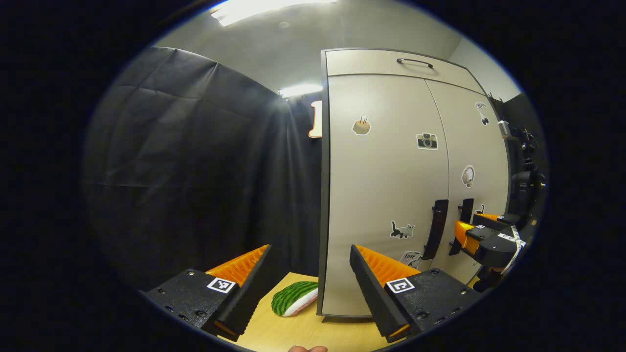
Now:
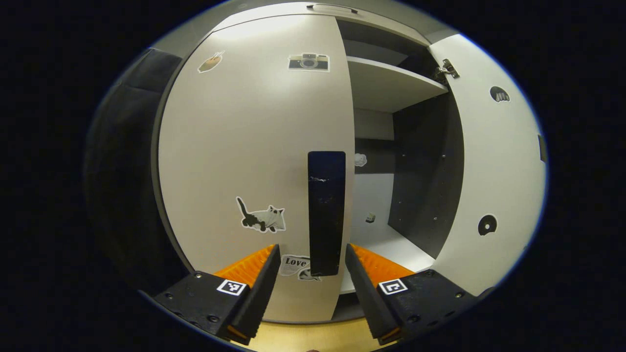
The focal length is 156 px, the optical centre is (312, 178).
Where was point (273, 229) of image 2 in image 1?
[406, 236]
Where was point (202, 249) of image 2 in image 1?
[347, 254]
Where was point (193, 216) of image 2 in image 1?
[353, 232]
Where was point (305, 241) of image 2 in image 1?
[419, 242]
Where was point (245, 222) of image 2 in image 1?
[392, 234]
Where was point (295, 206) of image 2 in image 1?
[419, 223]
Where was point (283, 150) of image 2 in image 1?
[418, 195]
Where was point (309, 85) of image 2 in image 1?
[429, 159]
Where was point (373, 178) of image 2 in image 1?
hidden
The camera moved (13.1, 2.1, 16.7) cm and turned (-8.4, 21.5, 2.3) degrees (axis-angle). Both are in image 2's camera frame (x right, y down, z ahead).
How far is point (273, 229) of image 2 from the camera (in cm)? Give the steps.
Match in image 1: (406, 236)
Lens distortion: too large to triangulate
Depth by eye ~ 16.7 cm
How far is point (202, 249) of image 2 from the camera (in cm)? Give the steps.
Match in image 1: (347, 254)
Lens distortion: too large to triangulate
Depth by eye ~ 17.2 cm
